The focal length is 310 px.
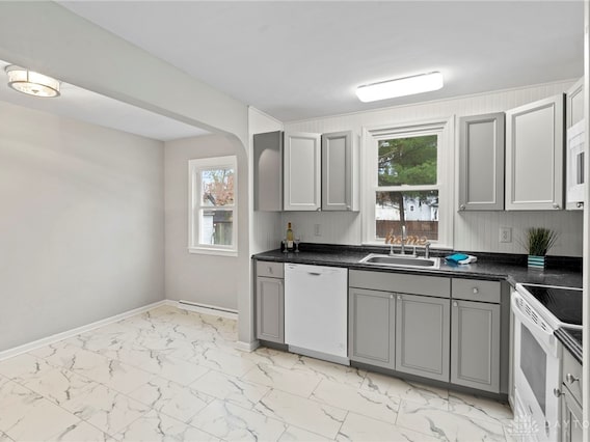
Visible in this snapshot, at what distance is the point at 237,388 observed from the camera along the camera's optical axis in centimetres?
244

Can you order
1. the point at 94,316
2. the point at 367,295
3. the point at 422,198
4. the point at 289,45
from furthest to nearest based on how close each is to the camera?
the point at 94,316 → the point at 422,198 → the point at 367,295 → the point at 289,45

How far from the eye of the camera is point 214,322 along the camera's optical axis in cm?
394

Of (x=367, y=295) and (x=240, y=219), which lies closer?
(x=367, y=295)

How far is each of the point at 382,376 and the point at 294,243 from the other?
1.60m

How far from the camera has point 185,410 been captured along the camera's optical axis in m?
2.17

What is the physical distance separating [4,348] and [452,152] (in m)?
4.65

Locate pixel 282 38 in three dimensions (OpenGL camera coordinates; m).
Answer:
(-0.08, 1.13, -1.92)

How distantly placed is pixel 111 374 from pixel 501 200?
140 inches

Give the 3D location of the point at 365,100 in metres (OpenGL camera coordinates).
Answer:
(0.62, 1.07, -2.74)

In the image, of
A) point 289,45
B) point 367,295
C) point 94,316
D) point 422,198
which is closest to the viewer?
point 289,45

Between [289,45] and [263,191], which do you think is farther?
[263,191]

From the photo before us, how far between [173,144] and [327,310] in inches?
131

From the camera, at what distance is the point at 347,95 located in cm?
285

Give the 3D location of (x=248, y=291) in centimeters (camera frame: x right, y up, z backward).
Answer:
(-47, -72, -317)

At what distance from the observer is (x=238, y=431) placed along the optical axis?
1.97 metres

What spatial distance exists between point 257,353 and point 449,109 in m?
2.99

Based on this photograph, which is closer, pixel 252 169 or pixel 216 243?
pixel 252 169

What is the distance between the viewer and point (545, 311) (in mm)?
1397

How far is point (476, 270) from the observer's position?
7.78ft

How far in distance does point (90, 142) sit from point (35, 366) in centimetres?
244

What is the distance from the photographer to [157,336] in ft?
11.3

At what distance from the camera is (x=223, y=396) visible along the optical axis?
2333 mm
